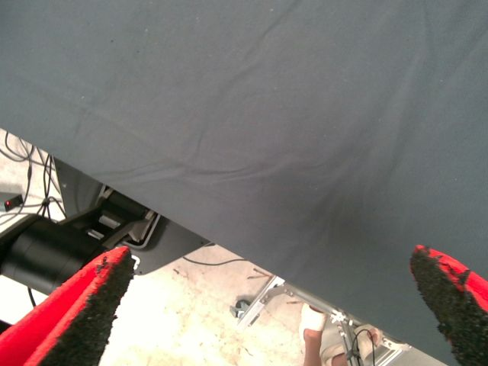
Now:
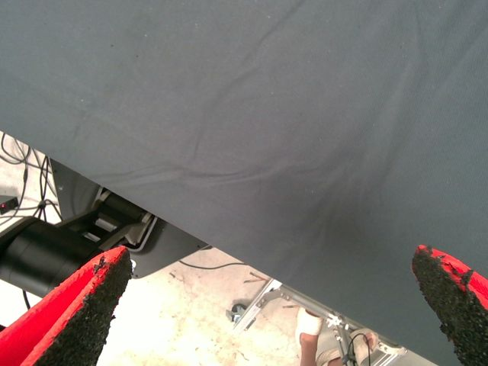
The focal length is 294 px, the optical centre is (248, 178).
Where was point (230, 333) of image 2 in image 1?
[234, 329]
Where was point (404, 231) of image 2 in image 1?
[410, 228]
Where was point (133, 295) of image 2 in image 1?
[137, 291]
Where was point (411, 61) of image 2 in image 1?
[418, 54]
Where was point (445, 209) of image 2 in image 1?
[452, 205]
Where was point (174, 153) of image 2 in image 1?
[176, 150]
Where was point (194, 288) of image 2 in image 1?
[198, 284]
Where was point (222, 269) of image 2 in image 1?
[225, 265]
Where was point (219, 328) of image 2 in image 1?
[223, 323]
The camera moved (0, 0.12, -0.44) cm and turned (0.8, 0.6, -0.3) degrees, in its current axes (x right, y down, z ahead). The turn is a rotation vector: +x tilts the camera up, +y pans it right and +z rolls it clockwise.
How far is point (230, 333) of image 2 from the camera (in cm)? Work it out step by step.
In image 1: (234, 329)
Lens distortion: small
With the camera's turn undone = (234, 329) rotated by (-0.8, -0.6, 0.3) degrees = (230, 334)
Shift in y = 334 - 333 = 1 px, too small to triangulate
Depth by eye ~ 145.1 cm
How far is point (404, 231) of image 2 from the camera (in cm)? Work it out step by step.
In image 1: (410, 228)
Lens distortion: small
With the camera's turn undone = (410, 228) rotated by (-0.8, -0.6, 0.3) degrees = (406, 233)
Shift in x = 406 - 404 = 2 px, too small to triangulate
Depth by eye ~ 32.3 cm
